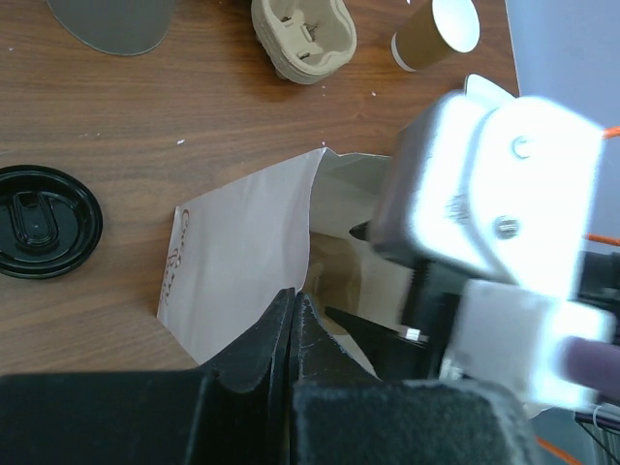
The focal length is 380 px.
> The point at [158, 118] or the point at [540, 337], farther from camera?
It's the point at [158, 118].
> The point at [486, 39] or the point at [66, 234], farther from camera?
It's the point at [486, 39].
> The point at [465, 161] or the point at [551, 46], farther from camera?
It's the point at [551, 46].
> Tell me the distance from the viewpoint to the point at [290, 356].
Looks like 86 mm.
